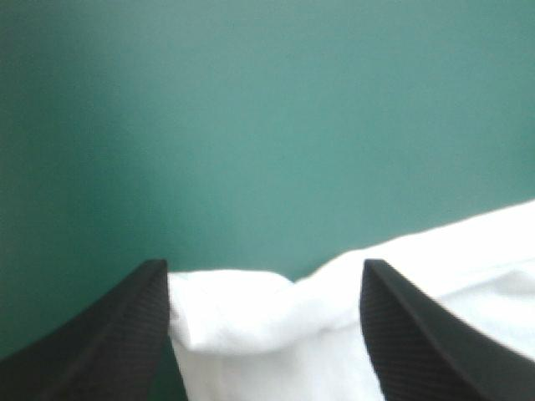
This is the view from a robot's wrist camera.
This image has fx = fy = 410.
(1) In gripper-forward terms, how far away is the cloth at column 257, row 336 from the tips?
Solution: 0.041 m from the fingertips.
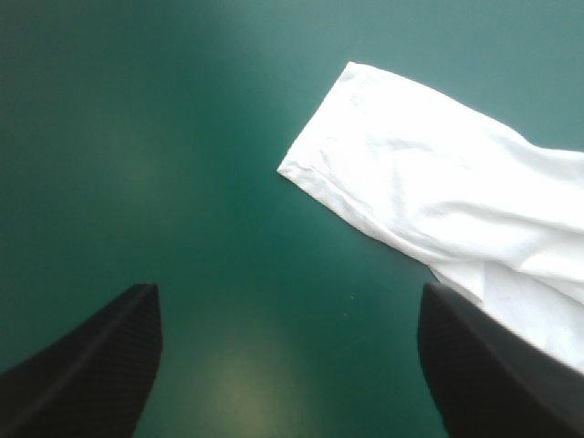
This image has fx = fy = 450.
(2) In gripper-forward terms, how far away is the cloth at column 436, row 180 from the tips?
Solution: 0.211 m from the fingertips.
